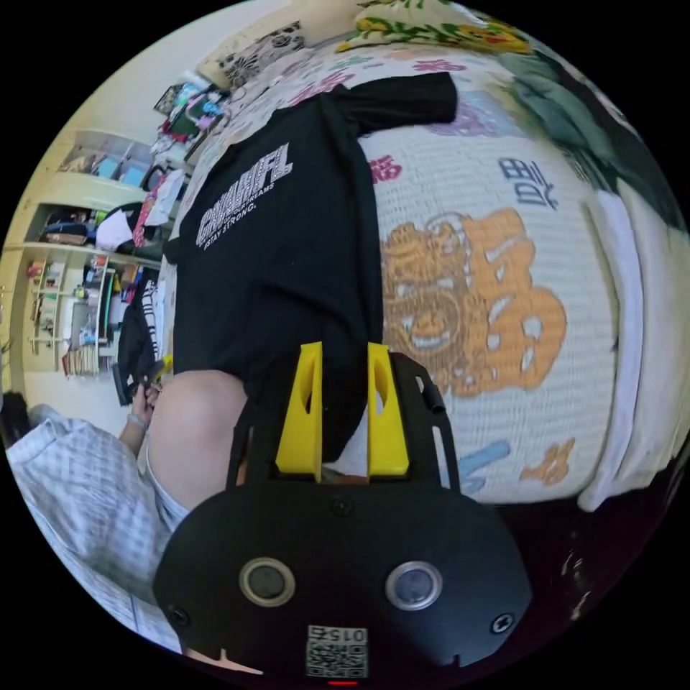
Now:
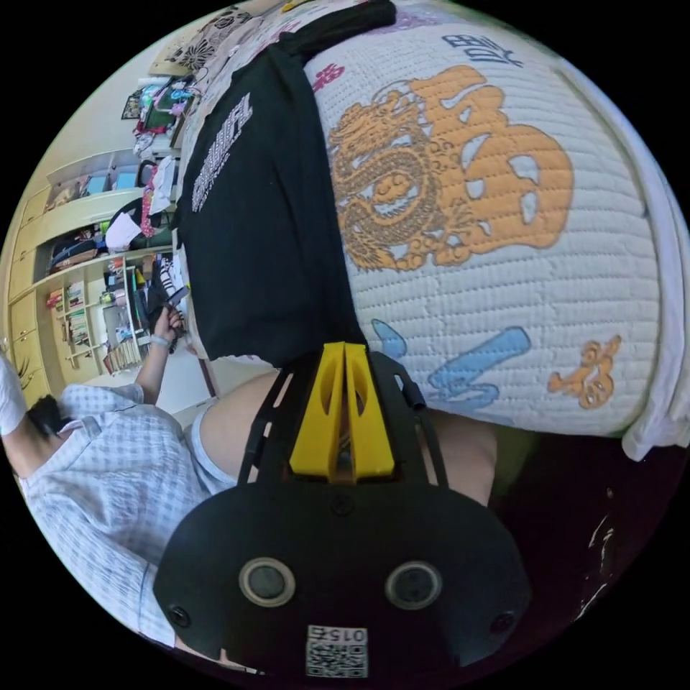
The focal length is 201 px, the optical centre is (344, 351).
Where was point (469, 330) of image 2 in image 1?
[469, 442]
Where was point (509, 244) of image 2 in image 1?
[507, 386]
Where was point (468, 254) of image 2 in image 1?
[478, 391]
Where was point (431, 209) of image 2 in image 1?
[457, 352]
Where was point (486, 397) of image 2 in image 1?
[475, 487]
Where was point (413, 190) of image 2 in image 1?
[447, 333]
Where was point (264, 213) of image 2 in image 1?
[291, 296]
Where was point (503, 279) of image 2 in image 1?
[498, 409]
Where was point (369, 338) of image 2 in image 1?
hidden
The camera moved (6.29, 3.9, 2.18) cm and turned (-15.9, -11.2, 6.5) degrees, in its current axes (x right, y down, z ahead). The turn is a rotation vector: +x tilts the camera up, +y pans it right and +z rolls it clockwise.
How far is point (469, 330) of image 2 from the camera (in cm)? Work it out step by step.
Match in image 1: (469, 442)
Lens distortion: too large to triangulate
Estimated depth ≈ 11.2 cm
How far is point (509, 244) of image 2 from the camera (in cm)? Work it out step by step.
Match in image 1: (507, 386)
Lens distortion: too large to triangulate
Estimated depth ≈ 8.1 cm
